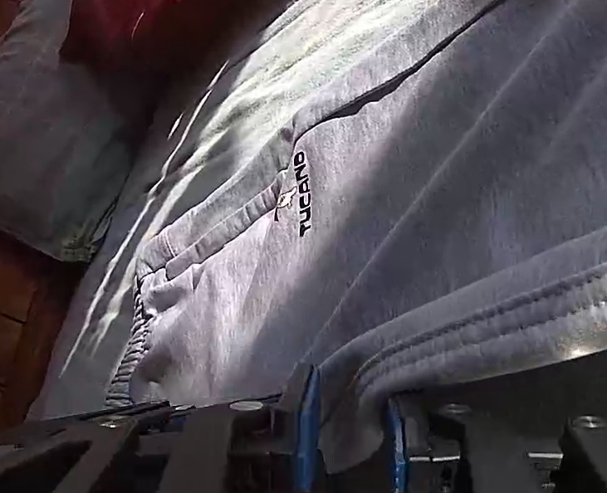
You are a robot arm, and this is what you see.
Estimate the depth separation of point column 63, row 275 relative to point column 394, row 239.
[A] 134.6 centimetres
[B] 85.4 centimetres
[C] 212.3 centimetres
[B]
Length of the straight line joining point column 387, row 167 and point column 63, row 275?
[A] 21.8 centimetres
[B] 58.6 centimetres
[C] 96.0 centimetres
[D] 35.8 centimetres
[C]
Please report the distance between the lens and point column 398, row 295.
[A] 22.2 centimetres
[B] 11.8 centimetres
[A]
